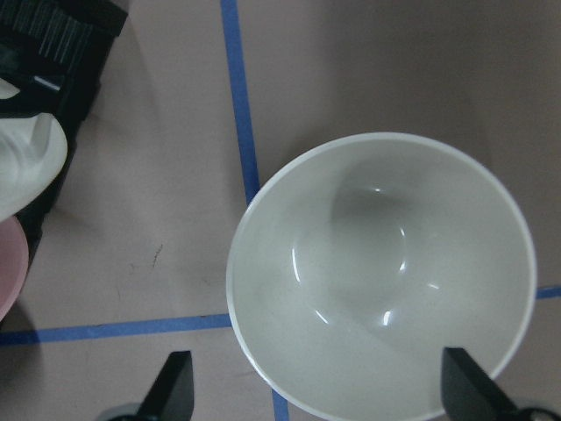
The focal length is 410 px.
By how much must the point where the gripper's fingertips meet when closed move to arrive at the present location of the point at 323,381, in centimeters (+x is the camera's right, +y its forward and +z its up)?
(0.9, 6.1, -3.4)

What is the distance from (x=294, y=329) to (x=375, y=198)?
89mm

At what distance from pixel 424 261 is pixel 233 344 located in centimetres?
12.7

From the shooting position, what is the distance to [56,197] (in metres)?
0.24

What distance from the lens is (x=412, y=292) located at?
245 millimetres

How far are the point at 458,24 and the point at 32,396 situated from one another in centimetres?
34.0

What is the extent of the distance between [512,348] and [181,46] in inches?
9.28

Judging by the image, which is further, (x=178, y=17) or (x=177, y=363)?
(x=178, y=17)

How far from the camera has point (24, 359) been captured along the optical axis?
0.26m

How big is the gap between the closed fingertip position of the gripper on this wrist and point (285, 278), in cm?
8.4

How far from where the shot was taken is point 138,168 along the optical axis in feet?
0.77

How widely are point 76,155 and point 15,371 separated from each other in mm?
146

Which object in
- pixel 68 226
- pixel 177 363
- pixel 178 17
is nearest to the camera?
pixel 177 363

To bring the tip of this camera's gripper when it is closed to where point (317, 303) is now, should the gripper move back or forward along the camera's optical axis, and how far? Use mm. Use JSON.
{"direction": "forward", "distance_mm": 86}

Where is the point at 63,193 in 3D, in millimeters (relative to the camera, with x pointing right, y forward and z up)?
(-128, 236, 11)

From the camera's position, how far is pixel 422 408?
0.22 meters

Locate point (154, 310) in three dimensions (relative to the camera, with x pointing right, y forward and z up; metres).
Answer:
(-0.079, 0.250, -0.061)

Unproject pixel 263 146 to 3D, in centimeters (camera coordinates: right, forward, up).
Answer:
(-1.1, 23.1, 3.7)

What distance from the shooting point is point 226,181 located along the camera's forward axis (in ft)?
0.77

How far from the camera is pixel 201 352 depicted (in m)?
0.25

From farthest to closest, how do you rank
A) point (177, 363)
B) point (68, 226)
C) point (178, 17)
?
point (68, 226), point (178, 17), point (177, 363)

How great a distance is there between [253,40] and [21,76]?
0.419ft

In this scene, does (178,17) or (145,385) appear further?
(145,385)

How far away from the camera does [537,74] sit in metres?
0.22

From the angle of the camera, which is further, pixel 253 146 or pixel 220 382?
pixel 220 382

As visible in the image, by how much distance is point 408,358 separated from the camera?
9.50 inches

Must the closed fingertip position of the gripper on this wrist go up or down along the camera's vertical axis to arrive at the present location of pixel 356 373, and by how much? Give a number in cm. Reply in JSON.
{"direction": "down", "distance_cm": 3.4}
